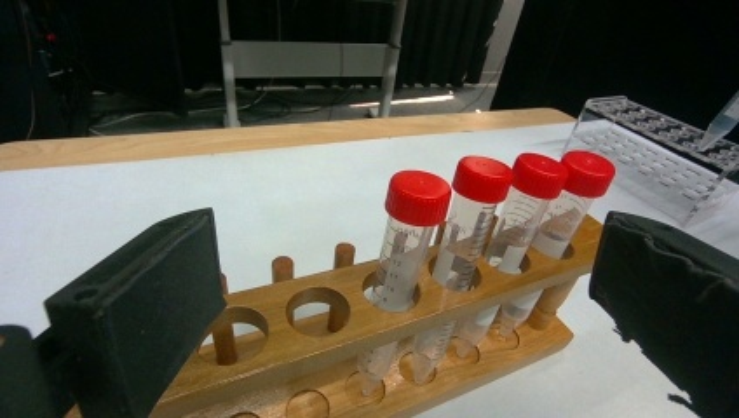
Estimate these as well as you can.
3cm wide hole, the red screw cap at (591, 169) pass or not
1) No
2) Yes
Answer:
2)
How far does the red screw cap at (591, 169) lie from the point of view of this shot?
1) 40.5cm
2) 15.1cm
3) 9.2cm
4) 24.7cm
Answer:
2)
